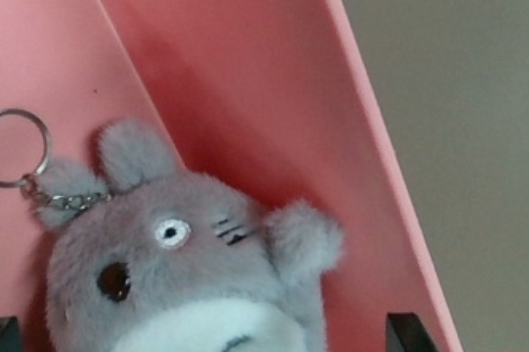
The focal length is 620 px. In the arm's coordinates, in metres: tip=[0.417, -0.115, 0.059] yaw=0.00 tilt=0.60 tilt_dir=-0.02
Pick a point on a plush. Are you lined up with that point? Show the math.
Plush: pixel (185, 317)
Where the gripper would land if it went straight down: (203, 325)
Error right in the image ≈ -0.004 m
Error up in the image ≈ 0.002 m
Image right, in the arm's axes = (cos(yaw), sin(yaw)) = (cos(0.00), sin(0.00)) = (1.000, 0.000)
Image up, in the arm's axes = (-sin(yaw), cos(yaw)) = (0.000, 1.000)
Move = error right × image right + error up × image up = -0.004 × (1.000, 0.000) + 0.002 × (0.000, 1.000) = (-0.004, 0.002) m
New position = tip + move = (0.417, -0.115) + (-0.004, 0.002) = (0.413, -0.113) m
Length of the move = √((-0.004)² + 0.002²) = 0.004 m
Lined up (within 0.02 m)? 0.004 < 0.02, so yes
